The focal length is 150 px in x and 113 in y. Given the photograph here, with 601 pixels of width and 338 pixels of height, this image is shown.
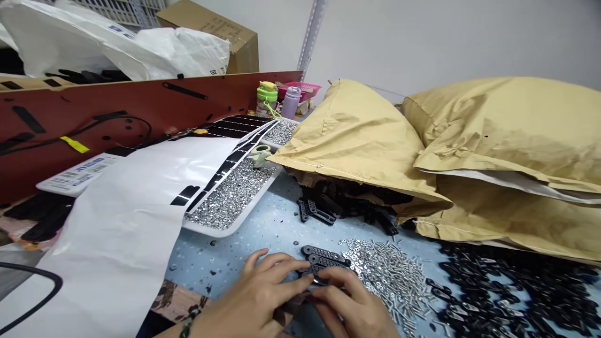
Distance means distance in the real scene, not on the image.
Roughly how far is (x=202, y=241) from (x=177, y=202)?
0.110 meters

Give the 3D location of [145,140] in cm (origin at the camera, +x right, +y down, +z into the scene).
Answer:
(-36.8, -9.5, 36.0)

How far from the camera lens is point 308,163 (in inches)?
13.48

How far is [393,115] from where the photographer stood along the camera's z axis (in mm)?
421

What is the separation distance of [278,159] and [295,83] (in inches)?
31.07

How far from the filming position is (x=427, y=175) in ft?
1.147

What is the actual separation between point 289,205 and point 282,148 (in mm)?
206

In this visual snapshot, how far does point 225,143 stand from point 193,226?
0.273m

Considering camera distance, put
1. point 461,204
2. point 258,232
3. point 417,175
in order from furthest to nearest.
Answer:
point 461,204 → point 417,175 → point 258,232

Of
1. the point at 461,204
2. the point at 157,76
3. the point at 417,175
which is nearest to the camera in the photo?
the point at 417,175

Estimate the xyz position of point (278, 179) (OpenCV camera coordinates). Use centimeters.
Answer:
(-5.2, 4.0, 44.1)

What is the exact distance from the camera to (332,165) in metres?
0.345

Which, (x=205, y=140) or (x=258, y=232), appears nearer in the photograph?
(x=258, y=232)

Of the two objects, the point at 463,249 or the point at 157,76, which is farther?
the point at 157,76

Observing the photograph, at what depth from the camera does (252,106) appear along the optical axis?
66.4 centimetres

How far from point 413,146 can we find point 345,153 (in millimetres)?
177

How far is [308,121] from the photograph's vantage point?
1.417ft

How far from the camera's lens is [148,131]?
1.184 ft

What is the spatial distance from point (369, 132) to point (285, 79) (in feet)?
2.266

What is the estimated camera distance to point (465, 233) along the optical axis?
1.204 feet

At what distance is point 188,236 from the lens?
0.899 feet

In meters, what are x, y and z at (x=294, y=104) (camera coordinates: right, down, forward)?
(-0.009, -0.401, 0.691)

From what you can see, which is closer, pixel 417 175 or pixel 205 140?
pixel 417 175
